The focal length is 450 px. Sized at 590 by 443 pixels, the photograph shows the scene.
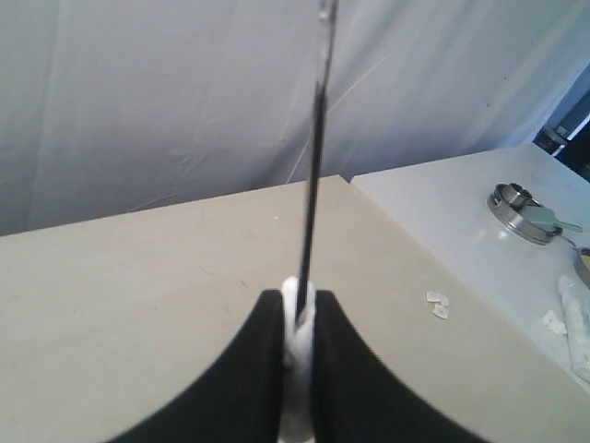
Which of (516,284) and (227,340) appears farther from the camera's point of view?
(516,284)

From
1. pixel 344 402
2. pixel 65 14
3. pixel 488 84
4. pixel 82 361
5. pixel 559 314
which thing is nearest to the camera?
pixel 344 402

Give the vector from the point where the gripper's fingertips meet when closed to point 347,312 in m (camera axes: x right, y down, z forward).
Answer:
(0.080, 0.143, 0.589)

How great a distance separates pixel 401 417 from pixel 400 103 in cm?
124.1

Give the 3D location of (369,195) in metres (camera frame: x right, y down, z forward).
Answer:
(0.172, -0.012, 1.046)

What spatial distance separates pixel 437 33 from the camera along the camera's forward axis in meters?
1.111

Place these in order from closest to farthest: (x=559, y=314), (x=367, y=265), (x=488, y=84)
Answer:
(x=367, y=265)
(x=559, y=314)
(x=488, y=84)

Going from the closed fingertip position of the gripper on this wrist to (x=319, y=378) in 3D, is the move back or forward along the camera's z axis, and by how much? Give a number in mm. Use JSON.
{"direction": "back", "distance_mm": 44}

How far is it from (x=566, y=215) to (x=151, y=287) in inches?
56.82

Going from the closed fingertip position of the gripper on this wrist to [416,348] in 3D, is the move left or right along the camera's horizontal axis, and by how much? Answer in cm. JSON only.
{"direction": "right", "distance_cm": 18.8}

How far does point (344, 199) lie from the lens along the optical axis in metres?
0.986

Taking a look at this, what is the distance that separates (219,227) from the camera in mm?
740

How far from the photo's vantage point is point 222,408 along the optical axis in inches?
2.62

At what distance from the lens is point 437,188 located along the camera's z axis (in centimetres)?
124.8

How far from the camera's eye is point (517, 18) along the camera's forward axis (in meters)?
1.315

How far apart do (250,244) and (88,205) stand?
29.8 cm

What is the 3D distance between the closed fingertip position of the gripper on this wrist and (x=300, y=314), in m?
0.020

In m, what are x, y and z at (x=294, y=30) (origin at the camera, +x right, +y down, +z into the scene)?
(0.000, -0.302, 0.814)

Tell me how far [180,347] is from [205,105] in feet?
1.421

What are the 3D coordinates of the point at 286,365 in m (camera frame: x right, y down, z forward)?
(-0.001, 0.029, 0.080)

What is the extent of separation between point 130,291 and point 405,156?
1.113 meters

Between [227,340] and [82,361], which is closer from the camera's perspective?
[82,361]

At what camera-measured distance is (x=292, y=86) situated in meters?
0.914

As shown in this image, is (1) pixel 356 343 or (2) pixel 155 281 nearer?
(1) pixel 356 343

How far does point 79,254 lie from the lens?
58.1cm

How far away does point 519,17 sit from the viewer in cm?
131.8

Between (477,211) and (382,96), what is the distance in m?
0.412
